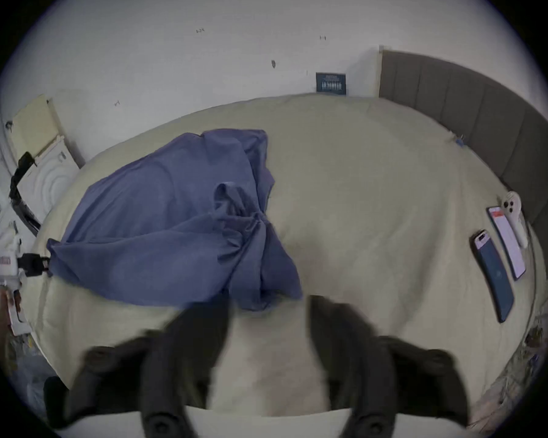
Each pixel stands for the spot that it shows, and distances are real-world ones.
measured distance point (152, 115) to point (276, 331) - 1.183 m
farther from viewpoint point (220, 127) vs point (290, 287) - Point (220, 127)
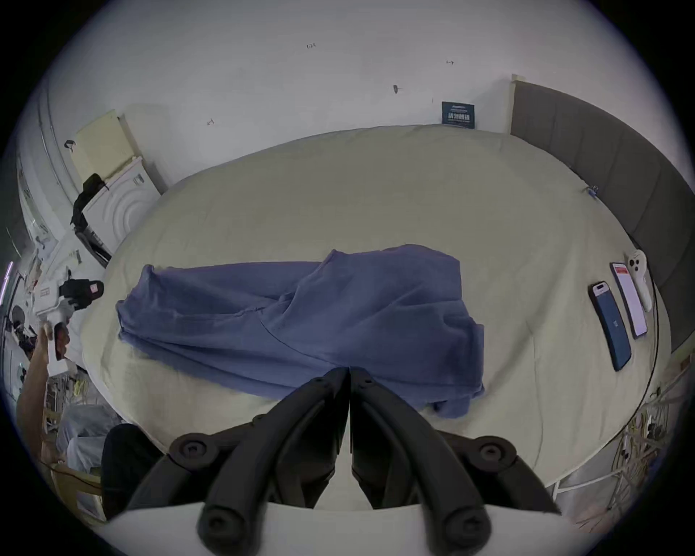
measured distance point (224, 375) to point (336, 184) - 0.404 m
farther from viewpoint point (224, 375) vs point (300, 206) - Point (300, 206)
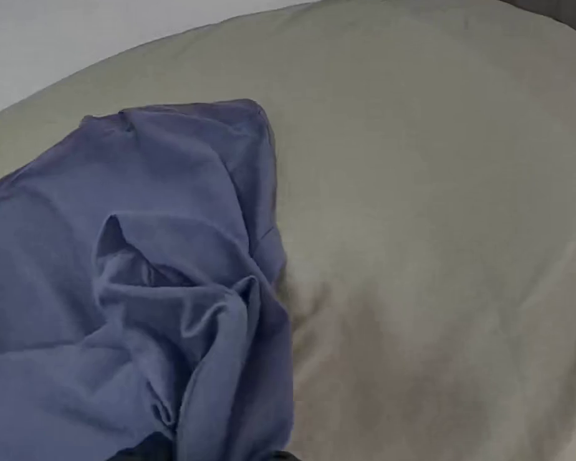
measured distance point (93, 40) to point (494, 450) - 1.103 m
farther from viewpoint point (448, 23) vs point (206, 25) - Point (206, 25)
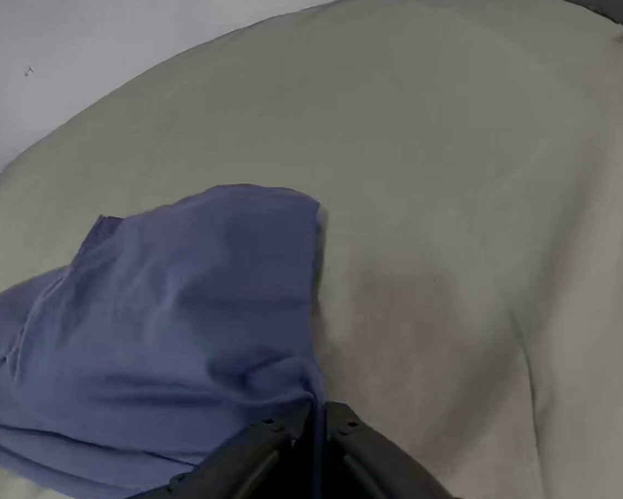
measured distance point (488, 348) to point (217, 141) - 0.274 m
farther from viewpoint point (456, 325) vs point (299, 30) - Point (299, 30)
